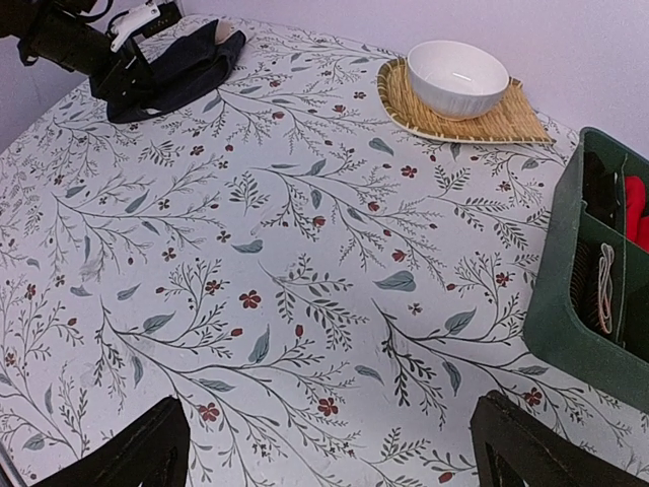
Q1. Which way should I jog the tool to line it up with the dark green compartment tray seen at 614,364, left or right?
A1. I'd say right.

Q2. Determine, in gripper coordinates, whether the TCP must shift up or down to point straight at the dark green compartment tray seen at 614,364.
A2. It's down in the gripper's frame.

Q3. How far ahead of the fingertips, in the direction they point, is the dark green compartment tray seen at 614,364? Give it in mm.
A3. 54 mm forward.

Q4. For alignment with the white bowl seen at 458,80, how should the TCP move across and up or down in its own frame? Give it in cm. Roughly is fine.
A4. It's 16 cm to the right and 11 cm up in the gripper's frame.

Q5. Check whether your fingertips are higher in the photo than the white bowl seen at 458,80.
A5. No.

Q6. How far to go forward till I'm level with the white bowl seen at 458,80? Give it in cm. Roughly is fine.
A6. Around 36 cm forward.

